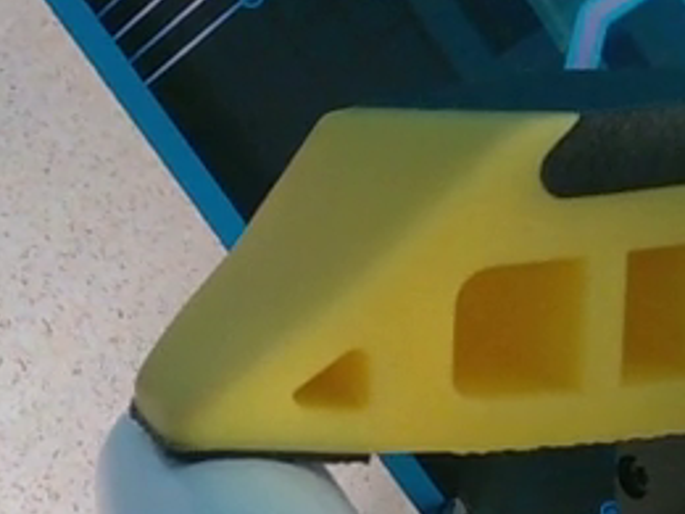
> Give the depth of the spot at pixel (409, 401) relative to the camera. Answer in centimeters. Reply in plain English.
From where the picture was taken, the spot at pixel (409, 401) is about 8.0 centimeters away.
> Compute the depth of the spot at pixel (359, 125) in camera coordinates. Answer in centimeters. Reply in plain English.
Looking through the camera, the spot at pixel (359, 125) is about 9.4 centimeters away.
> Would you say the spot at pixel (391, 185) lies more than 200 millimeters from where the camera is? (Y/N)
N.
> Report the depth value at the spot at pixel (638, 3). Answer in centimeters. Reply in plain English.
Measured from the camera, the spot at pixel (638, 3) is 62.7 centimeters away.
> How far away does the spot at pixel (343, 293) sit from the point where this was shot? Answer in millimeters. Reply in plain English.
The spot at pixel (343, 293) is at a depth of 78 millimeters.
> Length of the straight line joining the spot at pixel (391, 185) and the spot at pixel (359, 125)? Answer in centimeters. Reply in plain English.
Straight-line distance, the spot at pixel (391, 185) to the spot at pixel (359, 125): 1.3 centimeters.
